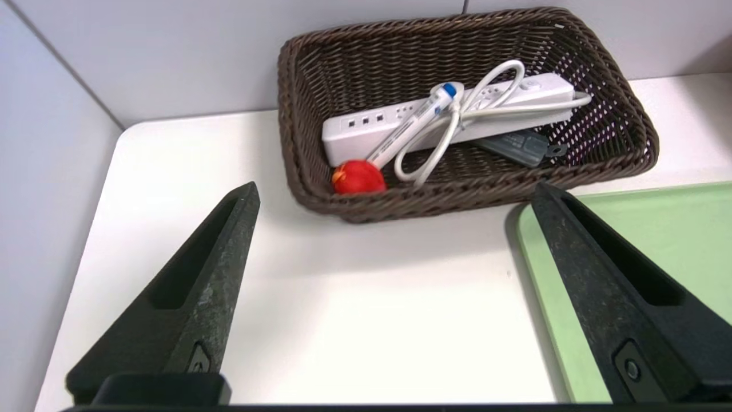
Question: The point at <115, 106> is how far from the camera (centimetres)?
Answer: 42.3 centimetres

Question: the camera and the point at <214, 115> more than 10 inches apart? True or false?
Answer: true

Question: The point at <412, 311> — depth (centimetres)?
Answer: 32.6 centimetres

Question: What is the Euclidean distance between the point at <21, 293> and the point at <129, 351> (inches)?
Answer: 13.8 inches

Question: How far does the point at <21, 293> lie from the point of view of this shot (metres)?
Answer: 0.308 metres

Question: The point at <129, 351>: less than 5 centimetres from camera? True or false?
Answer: false

